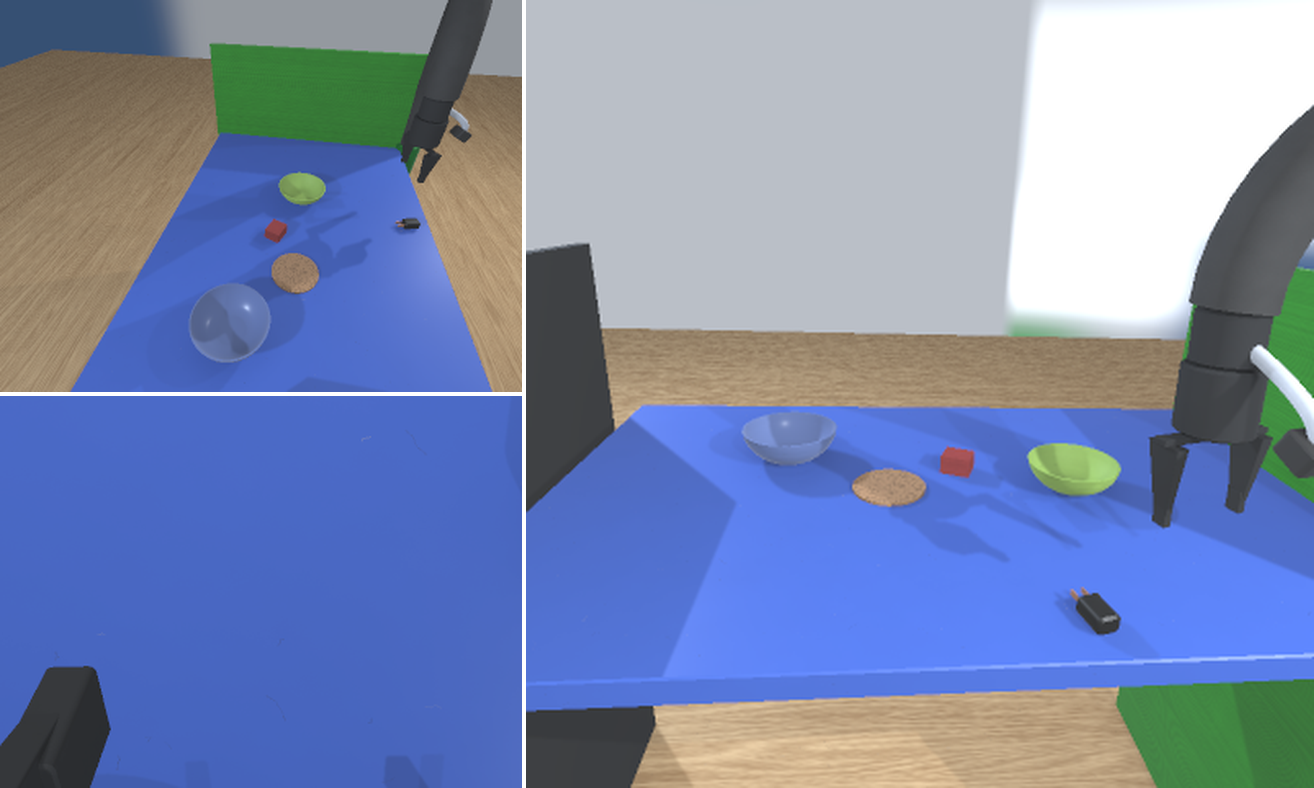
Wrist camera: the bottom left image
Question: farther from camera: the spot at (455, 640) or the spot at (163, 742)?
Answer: spot at (163, 742)

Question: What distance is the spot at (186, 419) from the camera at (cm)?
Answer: 20.7

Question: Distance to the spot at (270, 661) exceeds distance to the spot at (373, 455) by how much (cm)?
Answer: 4.6

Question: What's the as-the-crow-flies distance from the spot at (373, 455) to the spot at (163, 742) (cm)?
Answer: 14.7

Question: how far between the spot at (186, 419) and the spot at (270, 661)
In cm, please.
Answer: 9.7

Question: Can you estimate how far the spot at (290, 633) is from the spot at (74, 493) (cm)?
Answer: 9.0

